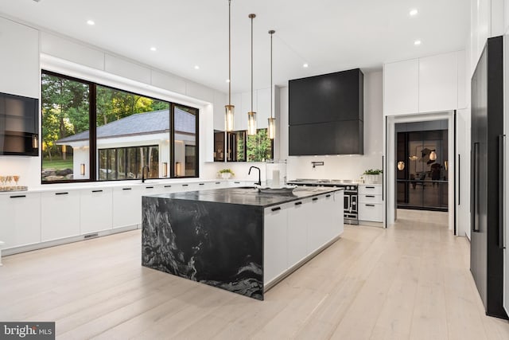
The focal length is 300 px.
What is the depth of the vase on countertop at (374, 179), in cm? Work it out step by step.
Endpoints: (364, 179), (382, 178)
Physical size ~ 35.9 cm
Size in pixels = sqrt((382 - 364)**2 + (179 - 178)**2) = 18 px
Depth = focal length * physical size / size in pixels = 300 * 35.9 / 18 = 598.3 cm
